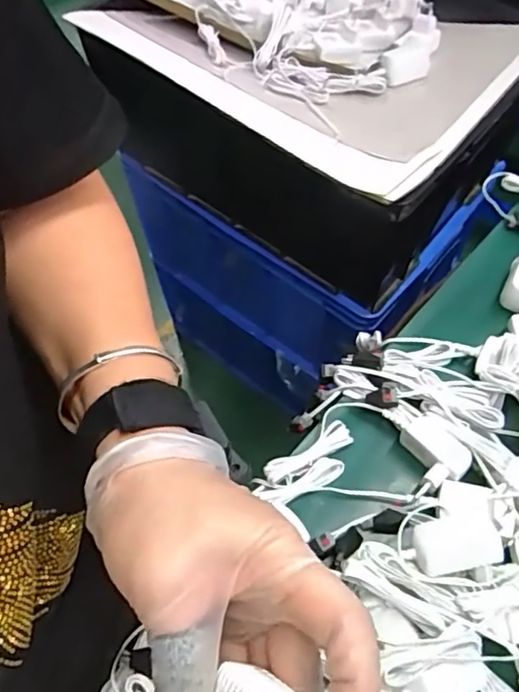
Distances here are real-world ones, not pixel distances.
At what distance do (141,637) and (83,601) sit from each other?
2.39 inches

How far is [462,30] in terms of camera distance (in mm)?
849

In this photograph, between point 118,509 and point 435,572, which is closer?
point 118,509

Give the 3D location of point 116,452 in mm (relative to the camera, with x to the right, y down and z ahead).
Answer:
(-57, 43, 237)

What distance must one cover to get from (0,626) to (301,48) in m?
0.741

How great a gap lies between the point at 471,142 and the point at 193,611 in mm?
634

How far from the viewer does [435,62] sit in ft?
2.565

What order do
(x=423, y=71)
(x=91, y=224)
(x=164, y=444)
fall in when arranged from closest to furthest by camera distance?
1. (x=164, y=444)
2. (x=91, y=224)
3. (x=423, y=71)

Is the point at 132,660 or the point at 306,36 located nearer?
the point at 132,660

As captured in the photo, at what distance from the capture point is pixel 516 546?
44.8 cm

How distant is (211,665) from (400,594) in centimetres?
23.5

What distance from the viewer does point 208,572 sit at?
0.210 metres

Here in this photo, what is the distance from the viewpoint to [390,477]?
52.8 centimetres

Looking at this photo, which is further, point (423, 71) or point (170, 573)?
point (423, 71)

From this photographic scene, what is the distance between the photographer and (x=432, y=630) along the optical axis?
399 mm

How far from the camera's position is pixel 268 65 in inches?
30.12

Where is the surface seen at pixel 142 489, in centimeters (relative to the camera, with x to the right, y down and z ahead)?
(-4.5, 5.5, 22.6)

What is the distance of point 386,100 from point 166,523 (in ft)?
2.194

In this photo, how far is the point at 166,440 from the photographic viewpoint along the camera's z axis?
0.795 feet

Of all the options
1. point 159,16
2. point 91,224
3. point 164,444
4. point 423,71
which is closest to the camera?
point 164,444

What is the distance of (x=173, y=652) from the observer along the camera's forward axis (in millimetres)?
204

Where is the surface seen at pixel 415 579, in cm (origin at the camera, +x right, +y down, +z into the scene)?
(11.0, 16.5, 40.3)

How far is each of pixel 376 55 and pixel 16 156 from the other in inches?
25.91
